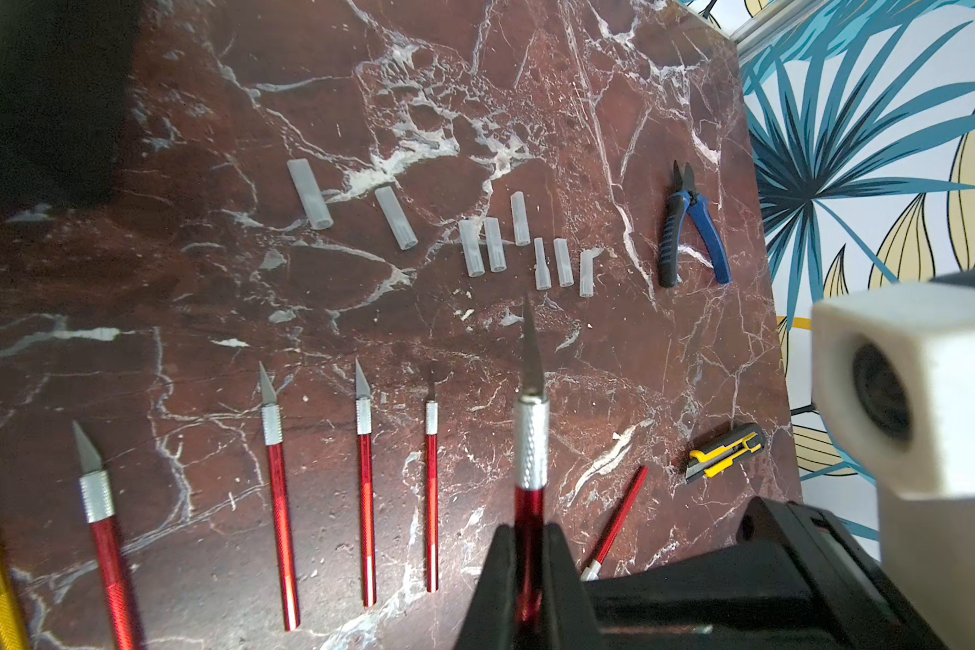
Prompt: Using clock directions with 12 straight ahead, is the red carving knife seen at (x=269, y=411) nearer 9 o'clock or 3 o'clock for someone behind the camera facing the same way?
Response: 9 o'clock.

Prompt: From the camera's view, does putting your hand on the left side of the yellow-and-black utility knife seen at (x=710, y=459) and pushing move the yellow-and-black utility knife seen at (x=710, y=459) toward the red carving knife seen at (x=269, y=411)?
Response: No.

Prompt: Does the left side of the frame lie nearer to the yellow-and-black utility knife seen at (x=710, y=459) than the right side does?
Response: No.

